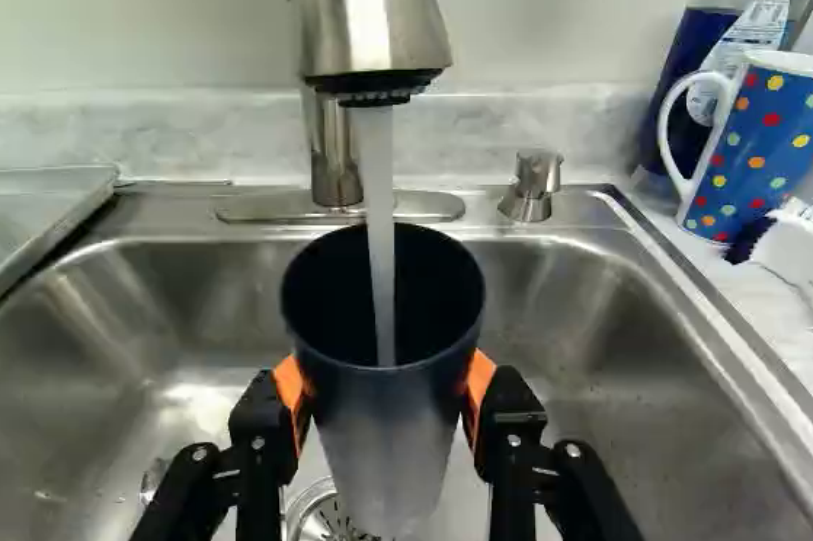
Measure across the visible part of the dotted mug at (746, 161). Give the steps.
Physical span ≈ 13.4 cm
Edges: (746, 54), (746, 223)
Apparent span = 223 - 54 = 169 px
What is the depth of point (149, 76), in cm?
37.9
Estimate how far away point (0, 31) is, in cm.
34.6
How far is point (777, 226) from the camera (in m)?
0.271
